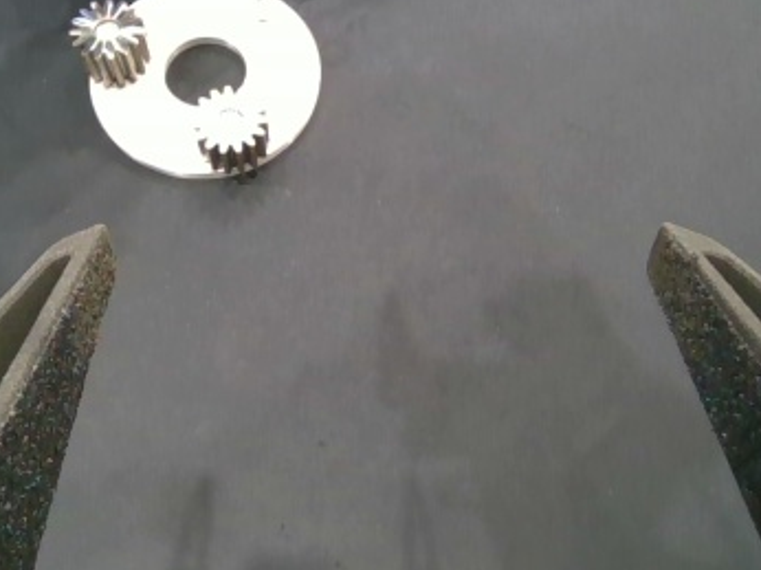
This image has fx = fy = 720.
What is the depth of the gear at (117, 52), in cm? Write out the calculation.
Real size ≈ 4.8 cm
Edge pixels: (90, 4), (133, 79)
Size in the image = √((133 - 90)² + (79 - 4)²) = 86 px
Depth = focal length · real size / size in the image = 720 · 4.8 / 86 = 40.2 cm
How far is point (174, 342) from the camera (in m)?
0.381
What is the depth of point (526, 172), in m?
0.416
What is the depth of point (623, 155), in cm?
42.0
